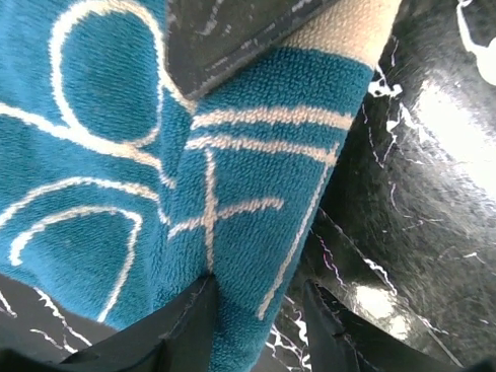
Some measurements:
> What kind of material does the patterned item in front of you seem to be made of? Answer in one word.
Fabric
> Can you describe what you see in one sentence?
A teal towel with cream line patterns lies draped on a shiny black surface with white veins, with a dark object at the top and dark gripper fingers at the bottom.
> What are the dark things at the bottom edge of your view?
Your gripper's fingers
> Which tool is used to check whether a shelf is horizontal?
A spirit level
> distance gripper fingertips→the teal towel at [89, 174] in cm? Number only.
7.4
